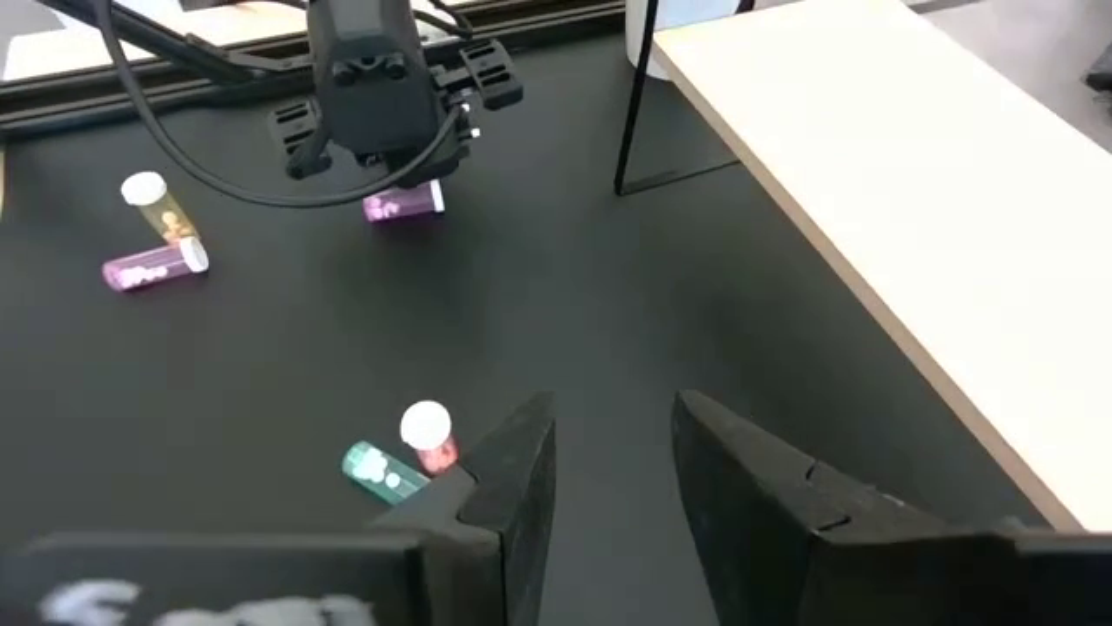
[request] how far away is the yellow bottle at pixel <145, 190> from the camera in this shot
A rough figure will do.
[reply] About 40 centimeters
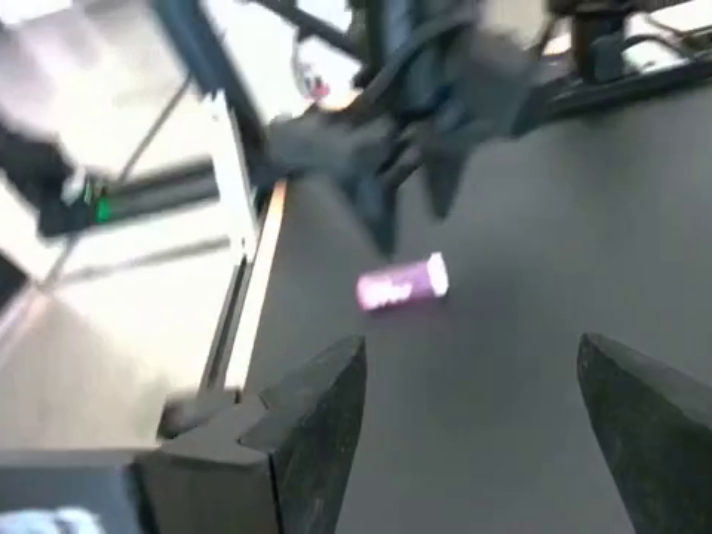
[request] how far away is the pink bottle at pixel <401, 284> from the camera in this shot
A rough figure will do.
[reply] About 35 centimeters
